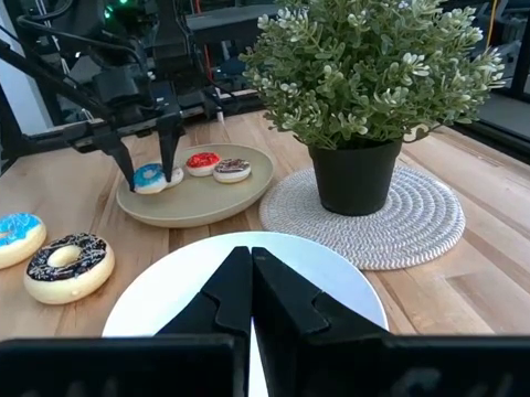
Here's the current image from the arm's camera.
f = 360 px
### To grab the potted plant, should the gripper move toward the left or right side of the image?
Right.

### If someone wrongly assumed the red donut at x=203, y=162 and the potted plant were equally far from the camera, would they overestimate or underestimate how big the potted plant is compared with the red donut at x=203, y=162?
Overestimate.

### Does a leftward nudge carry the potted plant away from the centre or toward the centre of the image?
Toward the centre.

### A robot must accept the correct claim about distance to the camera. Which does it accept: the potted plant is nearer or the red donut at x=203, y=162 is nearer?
The potted plant is nearer.

